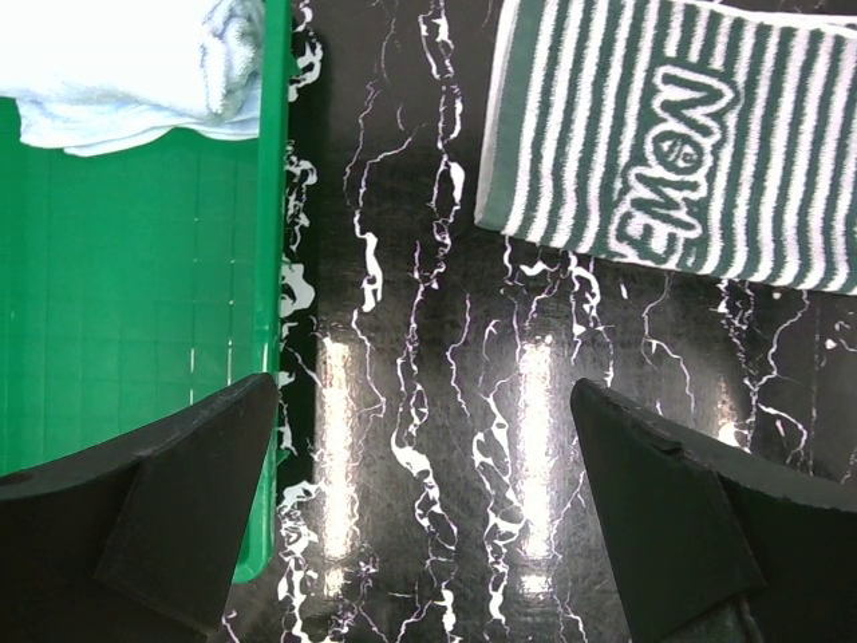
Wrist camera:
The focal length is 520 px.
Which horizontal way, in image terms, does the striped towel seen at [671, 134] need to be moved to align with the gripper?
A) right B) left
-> B
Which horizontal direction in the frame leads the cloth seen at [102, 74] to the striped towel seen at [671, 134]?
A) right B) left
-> A
